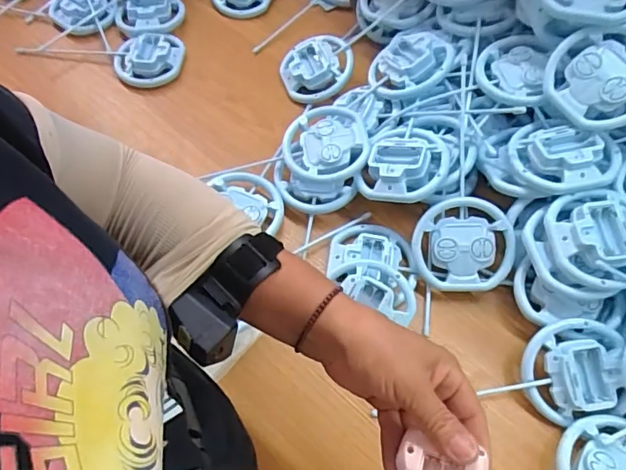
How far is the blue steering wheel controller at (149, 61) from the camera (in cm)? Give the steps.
Edges: (112, 59), (184, 59)
Real span: about 10.4 cm
Span in pixels = 184 - 112 = 72 px
Focal length: about 510 px
Distance from the camera = focal length * real span / span in pixels = 510 * 10.4 / 72 = 73.7 cm
